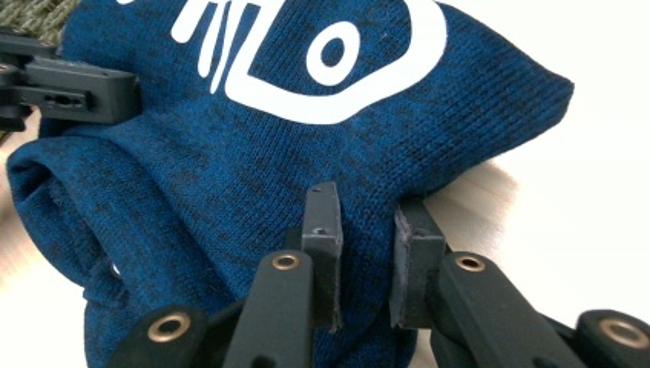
### What's the depth to the spot at (278,266), in millimetres? Roughly is fine. Digits only.
67

### is the spot at (403,55) behind the spot at (247,190) depth-wise
Return a boolean.
false

### What's the camera's distance to the spot at (60,74), in millimetres? Roughly is fine. Digits only.
130

### i need the depth for the spot at (423,82)
I need it in millimetres. Roughly is fine. Digits only.
83

### Let me know the depth of the spot at (627,160). I need it in millimetres. Roughly is fine. Digits only.
117

### What is the true 3D distance from the spot at (457,212) to the spot at (247,190), in millimetres? Roughly is fine. Digits only.
80

### Tell me how far into the scene the spot at (457,212) sits, measured from the camera. I need it in millimetres. Roughly is fine. Digits only.
129

